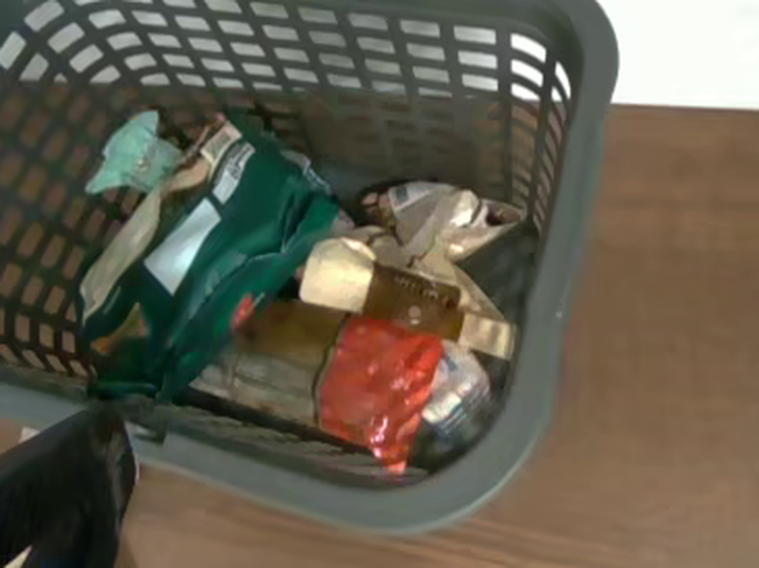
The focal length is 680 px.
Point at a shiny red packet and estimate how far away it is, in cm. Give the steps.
Pixel: (376, 382)
Edge pixels: (356, 443), (396, 325)
Apparent size = sqrt((396 - 356)^2 + (443 - 325)^2) = 125 px
Actual size: about 8.1 cm
Depth = focal length * actual size / apparent size = 680 * 8.1 / 125 = 44.1 cm
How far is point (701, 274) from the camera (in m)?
0.582
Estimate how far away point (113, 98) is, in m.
0.554
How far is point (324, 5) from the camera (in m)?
0.439
